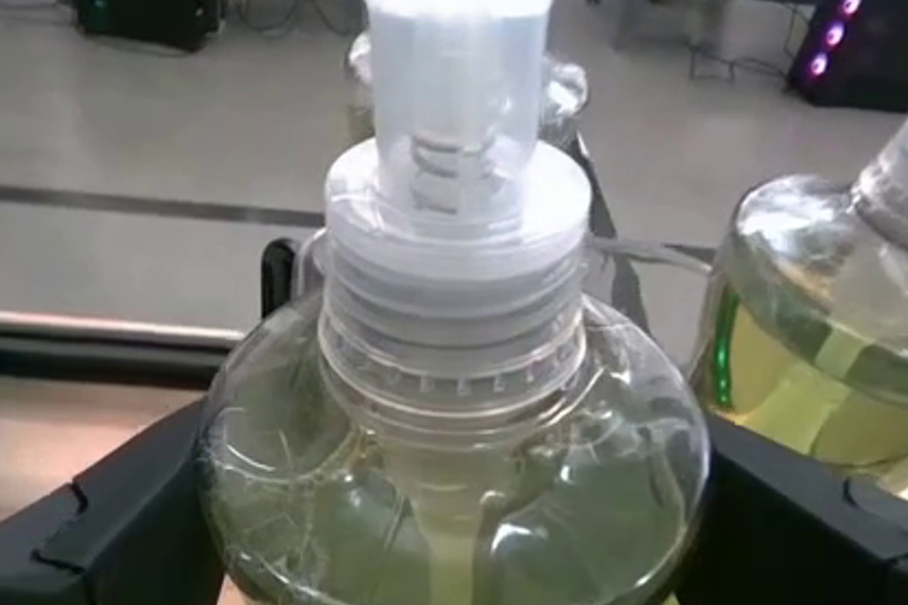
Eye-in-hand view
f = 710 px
[request] Say whether the bottle seen at (457, 443) is less than 50 mm from the pincer tips.
[reply] yes
